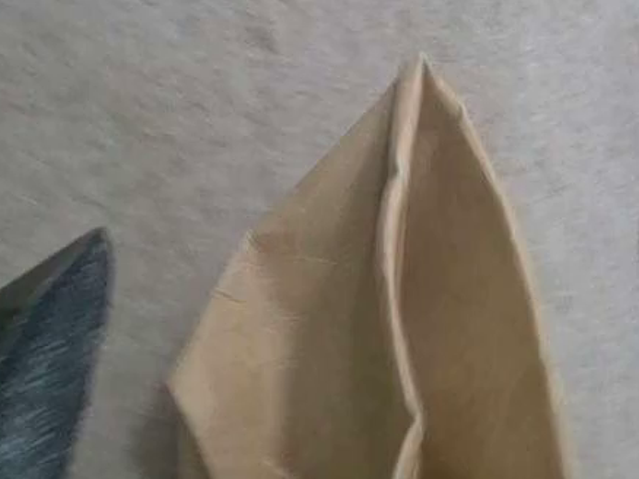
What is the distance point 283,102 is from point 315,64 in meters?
0.020

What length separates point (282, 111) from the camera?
21.8cm

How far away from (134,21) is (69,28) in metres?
0.019

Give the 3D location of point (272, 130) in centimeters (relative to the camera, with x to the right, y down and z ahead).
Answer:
(-1.4, -2.4, 21.4)

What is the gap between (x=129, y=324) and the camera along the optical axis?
170 mm

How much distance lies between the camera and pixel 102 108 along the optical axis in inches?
6.96

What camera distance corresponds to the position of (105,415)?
162mm

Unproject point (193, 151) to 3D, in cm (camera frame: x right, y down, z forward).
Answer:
(-3.4, -1.8, 19.3)

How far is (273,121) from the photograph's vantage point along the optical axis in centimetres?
21.4

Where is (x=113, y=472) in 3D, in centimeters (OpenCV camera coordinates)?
(-4.7, 4.0, 16.1)

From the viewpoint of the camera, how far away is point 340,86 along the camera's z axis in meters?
0.240

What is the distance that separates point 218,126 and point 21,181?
0.191 ft

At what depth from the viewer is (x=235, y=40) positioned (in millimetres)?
212

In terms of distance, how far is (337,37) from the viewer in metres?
0.243

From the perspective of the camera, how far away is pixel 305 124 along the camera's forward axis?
223mm
